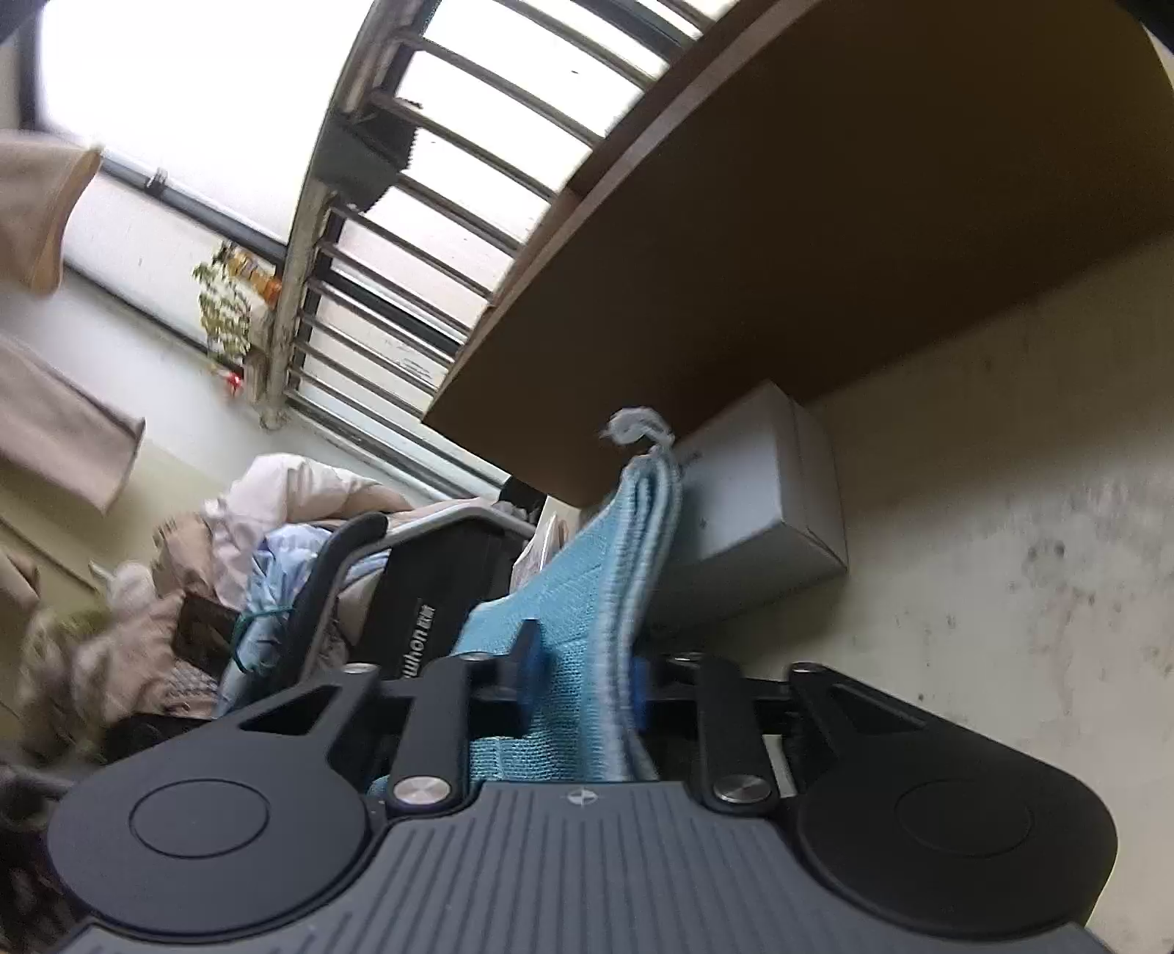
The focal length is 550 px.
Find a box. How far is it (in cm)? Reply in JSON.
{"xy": [760, 531], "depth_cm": 14.4}
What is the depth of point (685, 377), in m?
0.213
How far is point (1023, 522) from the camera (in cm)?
10.4
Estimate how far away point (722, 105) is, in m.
0.112
